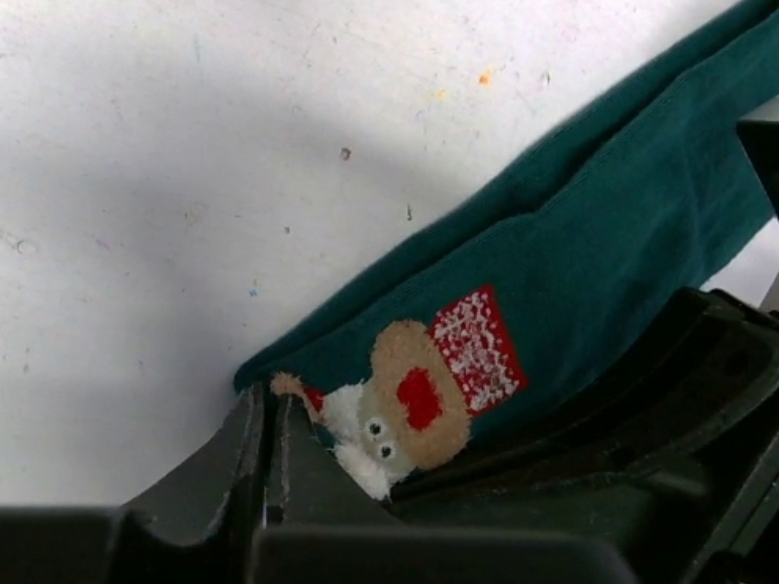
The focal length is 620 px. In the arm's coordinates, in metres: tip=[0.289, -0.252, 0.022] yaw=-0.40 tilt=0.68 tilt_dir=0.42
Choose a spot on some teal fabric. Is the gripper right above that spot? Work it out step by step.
Teal fabric: at (639, 197)
Going straight down, the gripper lands at: (254, 383)
Gap right in the picture ≈ 0.130 m
Gap up in the picture ≈ 0.039 m
Picture right, in the arm's axes = (cos(yaw), sin(yaw)) = (cos(-0.40), sin(-0.40)) = (0.921, -0.389)
Picture up, in the arm's axes = (-sin(yaw), cos(yaw)) = (0.389, 0.921)
Move = gap right × picture right + gap up × picture up = 0.130 × (0.921, -0.389) + 0.039 × (0.389, 0.921) = (0.135, -0.015) m
Target = tip + move = (0.289, -0.252) + (0.135, -0.015) = (0.424, -0.267) m
Length of the move = √(0.135² + (-0.015)²) = 0.136 m
Lined up (within 0.02 m)? 0.136 ≥ 0.02, so no
